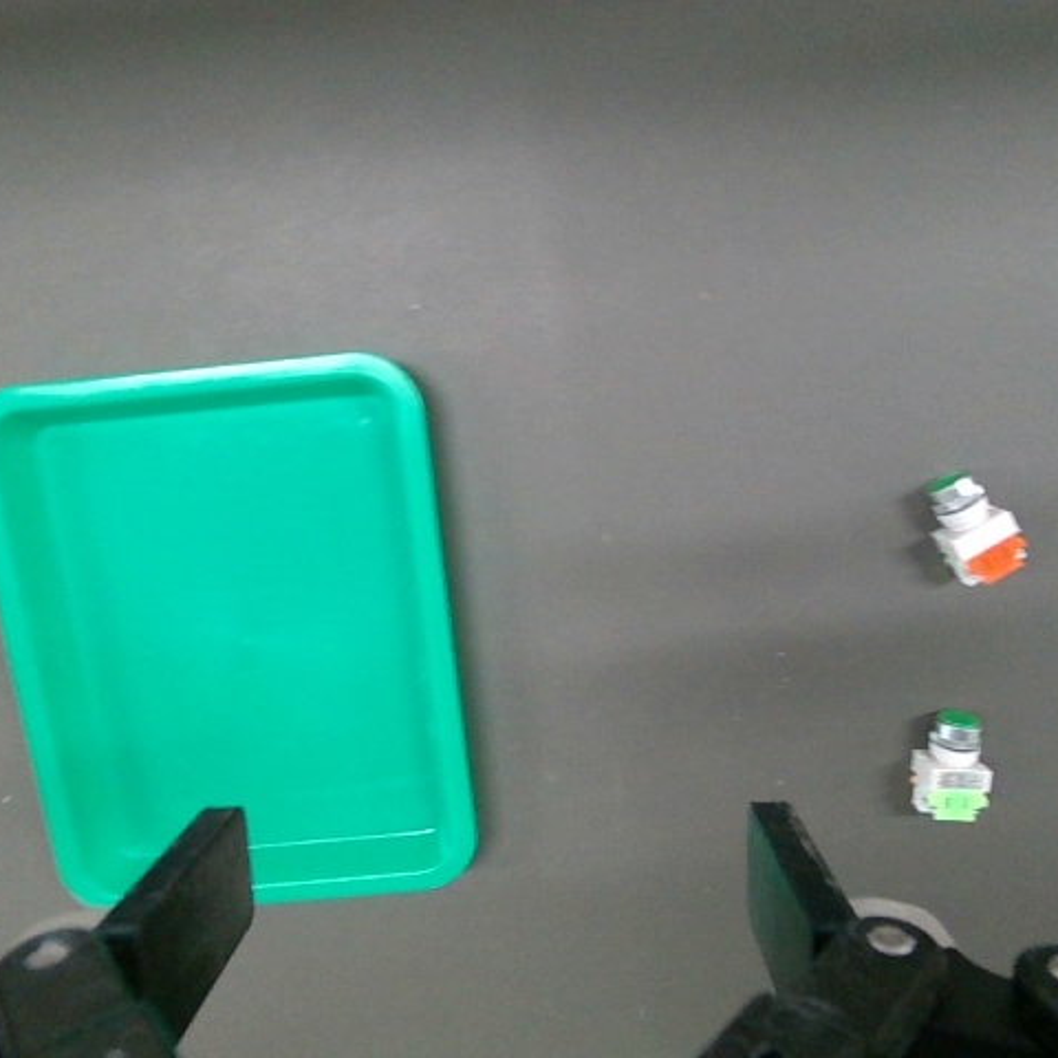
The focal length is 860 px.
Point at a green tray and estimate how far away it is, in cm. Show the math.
Location: (217, 616)
Edges: (9, 665), (451, 610)
Apparent size = √((451 − 9)² + (665 − 610)²) = 445 px
Physical size ≈ 26.8 cm
Depth = focal length × physical size ÷ apparent size = 860 × 26.8 ÷ 445 = 51.8 cm
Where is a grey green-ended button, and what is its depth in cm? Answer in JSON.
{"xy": [953, 768], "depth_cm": 52.0}
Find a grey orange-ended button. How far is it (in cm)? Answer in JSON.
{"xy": [979, 536], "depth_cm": 49.3}
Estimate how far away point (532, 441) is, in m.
0.511
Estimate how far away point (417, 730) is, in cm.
54.5
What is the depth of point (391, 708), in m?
0.541
